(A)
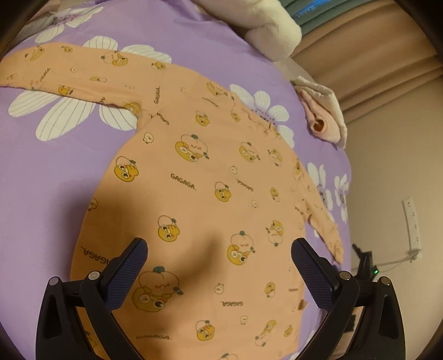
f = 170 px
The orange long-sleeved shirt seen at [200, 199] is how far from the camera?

Around 19.2 centimetres.

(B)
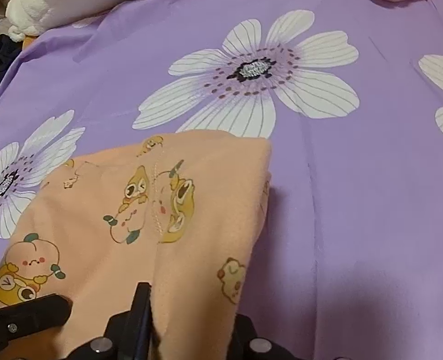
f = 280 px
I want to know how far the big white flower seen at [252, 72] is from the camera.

Depth: 27.8 centimetres.

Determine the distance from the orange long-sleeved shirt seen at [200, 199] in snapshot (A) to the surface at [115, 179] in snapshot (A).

Roughly 9.4 centimetres in a straight line.

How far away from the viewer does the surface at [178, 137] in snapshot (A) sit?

It's about 19.5 centimetres away.

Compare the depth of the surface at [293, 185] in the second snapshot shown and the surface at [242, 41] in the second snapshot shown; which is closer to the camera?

The surface at [293, 185] in the second snapshot shown is closer.

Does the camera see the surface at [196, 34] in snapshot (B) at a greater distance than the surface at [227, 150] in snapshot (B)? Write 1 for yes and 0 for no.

1

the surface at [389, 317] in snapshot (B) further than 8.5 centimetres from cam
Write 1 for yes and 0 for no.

1

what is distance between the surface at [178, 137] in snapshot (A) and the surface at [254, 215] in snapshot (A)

14.7 centimetres or so.

